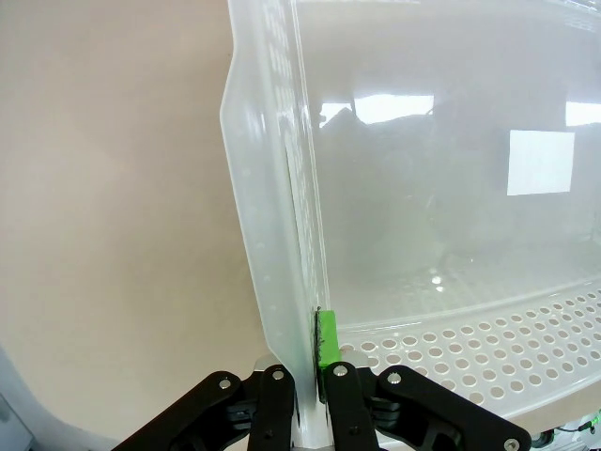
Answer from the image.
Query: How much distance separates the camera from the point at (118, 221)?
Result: Close to 19.9 cm.
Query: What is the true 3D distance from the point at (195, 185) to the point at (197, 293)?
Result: My estimate is 7.3 cm.
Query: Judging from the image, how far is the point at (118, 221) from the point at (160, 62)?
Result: Looks like 10.3 cm.
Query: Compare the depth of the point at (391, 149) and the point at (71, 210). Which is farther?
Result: I think the point at (71, 210).
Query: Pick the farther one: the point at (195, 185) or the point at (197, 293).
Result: I think the point at (197, 293).
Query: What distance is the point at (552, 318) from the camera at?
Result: I'd say 16.5 cm.
